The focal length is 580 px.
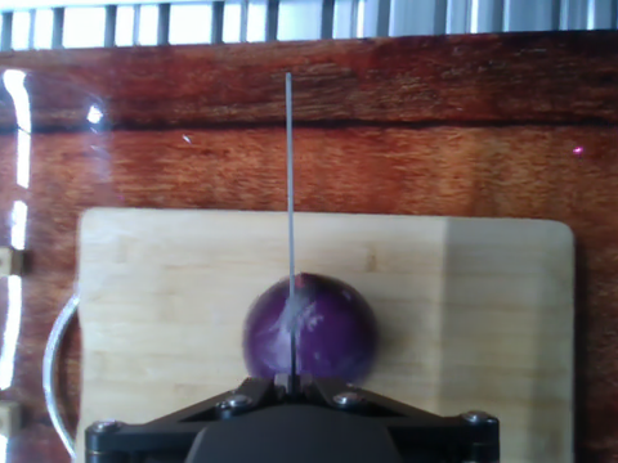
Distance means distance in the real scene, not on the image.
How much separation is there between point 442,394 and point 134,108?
0.969ft

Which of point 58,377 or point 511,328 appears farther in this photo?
point 58,377

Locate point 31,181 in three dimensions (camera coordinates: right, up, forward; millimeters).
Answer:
(-205, 37, 429)

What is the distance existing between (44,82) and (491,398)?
0.39 metres

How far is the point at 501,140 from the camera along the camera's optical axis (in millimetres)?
407

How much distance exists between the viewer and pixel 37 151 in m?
0.43

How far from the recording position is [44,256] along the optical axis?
42.7 cm

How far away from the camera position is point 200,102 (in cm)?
42.2

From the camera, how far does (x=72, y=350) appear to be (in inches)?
16.68

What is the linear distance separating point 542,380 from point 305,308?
17.3 centimetres

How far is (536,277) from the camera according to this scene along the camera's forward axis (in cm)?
38.6

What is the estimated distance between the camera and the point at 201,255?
40.1 centimetres

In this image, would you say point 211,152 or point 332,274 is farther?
point 211,152

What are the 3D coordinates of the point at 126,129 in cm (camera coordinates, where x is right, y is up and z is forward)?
(-13.3, 7.5, 42.5)

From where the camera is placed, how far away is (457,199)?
40.7cm

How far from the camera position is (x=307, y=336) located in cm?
32.4

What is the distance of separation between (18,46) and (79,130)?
0.08 meters

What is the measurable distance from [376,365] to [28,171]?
28.8 cm

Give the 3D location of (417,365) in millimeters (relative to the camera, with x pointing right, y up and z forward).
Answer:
(73, -90, 390)

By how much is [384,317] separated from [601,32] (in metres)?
0.25
